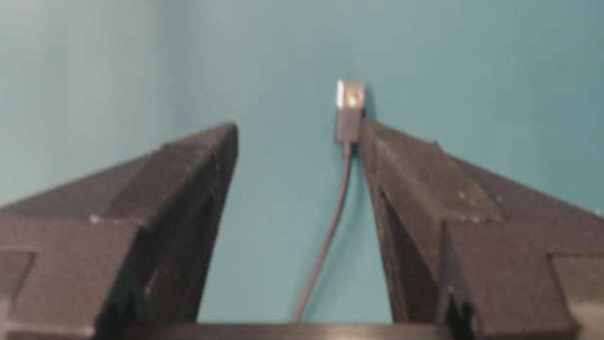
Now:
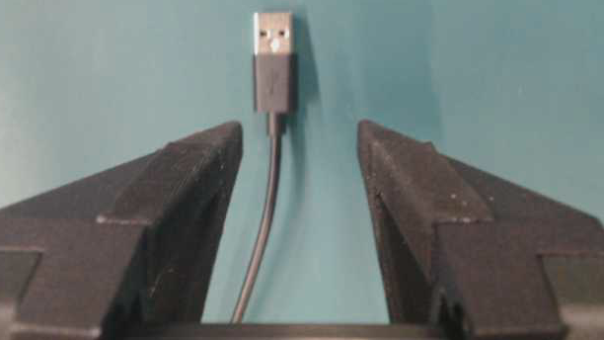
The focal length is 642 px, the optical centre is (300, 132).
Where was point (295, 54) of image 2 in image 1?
[365, 108]
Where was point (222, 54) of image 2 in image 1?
[316, 105]
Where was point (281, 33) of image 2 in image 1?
[357, 94]
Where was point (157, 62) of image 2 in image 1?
[272, 107]
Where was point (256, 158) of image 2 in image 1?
[332, 176]
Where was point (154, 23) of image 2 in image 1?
[274, 82]
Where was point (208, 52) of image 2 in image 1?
[307, 103]
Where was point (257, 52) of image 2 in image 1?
[341, 104]
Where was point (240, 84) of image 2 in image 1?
[326, 126]
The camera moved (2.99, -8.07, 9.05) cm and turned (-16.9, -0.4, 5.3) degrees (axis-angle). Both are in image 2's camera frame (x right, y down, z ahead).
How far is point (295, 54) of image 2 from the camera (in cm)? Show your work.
In image 1: (365, 108)
Lens distortion: small
Without the rotation = (365, 108) rotated by (16.9, 0.4, -5.3) degrees = (362, -96)
Disparity in y = -96 − 54 = -150 px
Pixels from centre = -96 − 132 = -228 px
Depth = (focal length × move down − pixels from centre × move ahead) ÷ disparity = (642 × (-8.07) − (-228) × 9.05) ÷ (-150) = (-5180.94 − (-2063.4)) ÷ (-150) = -3117.54 ÷ (-150) = 20.8 cm
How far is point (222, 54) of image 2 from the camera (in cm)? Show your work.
In image 1: (316, 105)
Lens distortion: small
Without the rotation = (316, 105) rotated by (16.9, 0.4, -5.3) degrees = (310, -94)
Disparity in y = -94 − 54 = -148 px
Pixels from centre = -94 − 132 = -226 px
Depth = (focal length × move down − pixels from centre × move ahead) ÷ disparity = (642 × (-8.07) − (-226) × 9.05) ÷ (-148) = (-5180.94 − (-2045.3)) ÷ (-148) = -3135.64 ÷ (-148) = 21.2 cm
